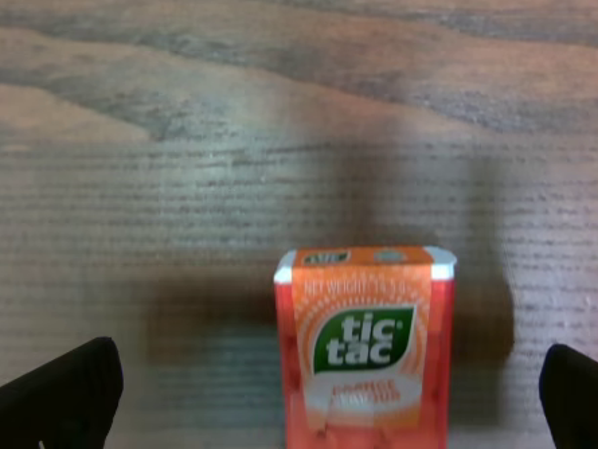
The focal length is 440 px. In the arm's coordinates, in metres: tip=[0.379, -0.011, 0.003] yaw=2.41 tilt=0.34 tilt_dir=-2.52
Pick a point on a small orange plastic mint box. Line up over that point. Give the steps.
Small orange plastic mint box: pixel (364, 296)
Spot straight below the gripper: (322, 369)
Offset right in the image ~ 0.008 m
Offset up in the image ~ 0.018 m
Image right, in the arm's axes = (cos(yaw), sin(yaw)) = (cos(2.41), sin(2.41)) = (-0.744, 0.668)
Image up, in the arm's axes = (-sin(yaw), cos(yaw)) = (-0.668, -0.744)
Move = offset right * image right + offset up * image up = 0.008 * (-0.744, 0.668) + 0.018 * (-0.668, -0.744) = (-0.018, -0.008) m
Goal = tip + move = (0.379, -0.011) + (-0.018, -0.008) = (0.361, -0.019) m
Length of the move = sqrt((-0.018)**2 + (-0.008)**2) = 0.01970 m
Lined up to begin with (within 0.02 m)? 0.01970 < 0.02, so yes
